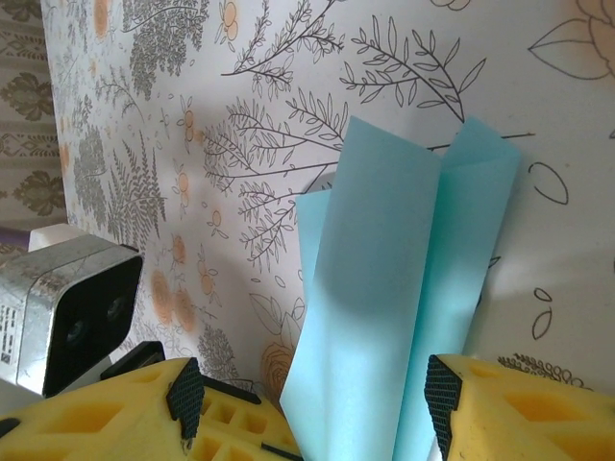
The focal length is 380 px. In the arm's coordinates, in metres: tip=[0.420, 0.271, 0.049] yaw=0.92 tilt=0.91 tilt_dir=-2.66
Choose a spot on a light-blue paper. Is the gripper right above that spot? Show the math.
Light-blue paper: pixel (342, 405)
Spot straight below the gripper: (352, 357)
Offset right in the image ≈ -0.004 m
Offset up in the image ≈ -0.017 m
Image right, in the arm's axes = (cos(yaw), sin(yaw)) = (cos(0.92), sin(0.92)) = (0.606, 0.796)
Image up, in the arm's axes = (-sin(yaw), cos(yaw)) = (-0.796, 0.606)
Move = offset right · image right + offset up · image up = -0.004 · (0.606, 0.796) + (-0.017) · (-0.796, 0.606) = (0.011, -0.013) m
New position = tip + move = (0.420, 0.271) + (0.011, -0.013) = (0.431, 0.258) m
Distance to move = √(0.011² + (-0.013)²) = 0.017 m
Lined up (within 0.02 m)? 0.017 < 0.02, so yes
